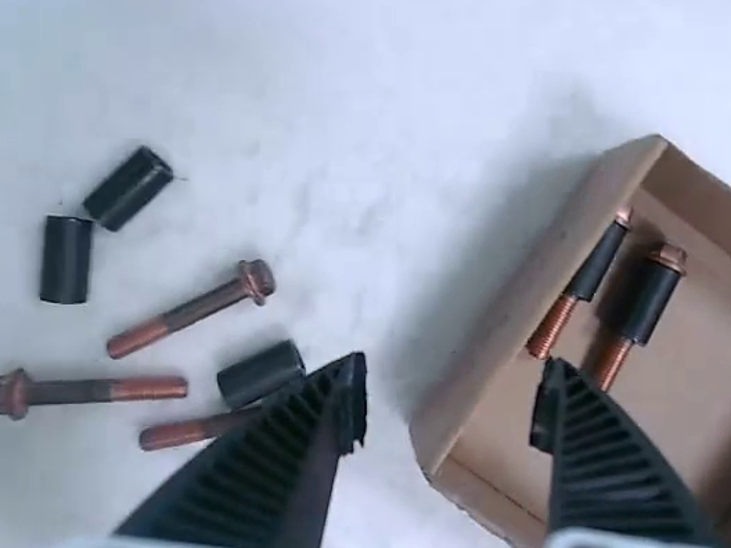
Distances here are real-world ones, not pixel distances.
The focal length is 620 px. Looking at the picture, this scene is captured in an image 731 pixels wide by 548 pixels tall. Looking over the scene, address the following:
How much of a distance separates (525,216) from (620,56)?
0.080 m

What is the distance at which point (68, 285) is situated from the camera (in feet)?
0.839

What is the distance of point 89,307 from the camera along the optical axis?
27.2 cm

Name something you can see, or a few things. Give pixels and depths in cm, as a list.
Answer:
- cardboard box [533,287]: 23.6 cm
- table [368,78]: 26.4 cm

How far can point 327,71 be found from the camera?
264mm

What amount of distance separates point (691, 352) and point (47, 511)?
0.952ft

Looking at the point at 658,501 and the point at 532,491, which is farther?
the point at 532,491

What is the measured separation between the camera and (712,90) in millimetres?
264

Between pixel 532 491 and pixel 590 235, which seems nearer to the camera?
pixel 590 235

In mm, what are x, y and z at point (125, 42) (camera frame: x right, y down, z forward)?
(-98, -95, 263)

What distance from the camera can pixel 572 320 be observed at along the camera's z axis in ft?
0.889

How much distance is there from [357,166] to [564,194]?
0.298ft

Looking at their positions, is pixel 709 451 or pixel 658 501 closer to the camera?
pixel 658 501

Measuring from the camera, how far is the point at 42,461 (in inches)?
10.89

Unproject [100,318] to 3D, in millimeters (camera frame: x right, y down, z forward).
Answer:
(-111, 19, 273)

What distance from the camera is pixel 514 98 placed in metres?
0.264

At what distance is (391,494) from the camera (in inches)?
10.99

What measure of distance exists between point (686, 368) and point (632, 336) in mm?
38
